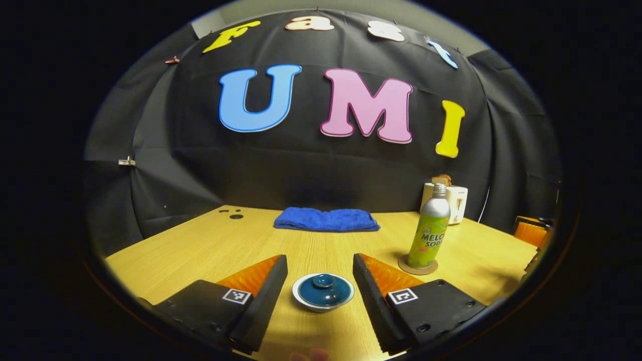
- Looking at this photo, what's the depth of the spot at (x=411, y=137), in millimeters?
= 510
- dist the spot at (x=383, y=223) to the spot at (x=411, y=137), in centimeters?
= 37.6
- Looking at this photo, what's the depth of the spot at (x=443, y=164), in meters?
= 0.528
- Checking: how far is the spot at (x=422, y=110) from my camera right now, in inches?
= 18.9
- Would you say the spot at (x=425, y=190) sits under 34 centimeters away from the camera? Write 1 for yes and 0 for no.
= 0
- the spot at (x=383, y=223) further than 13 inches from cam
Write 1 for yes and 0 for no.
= 1
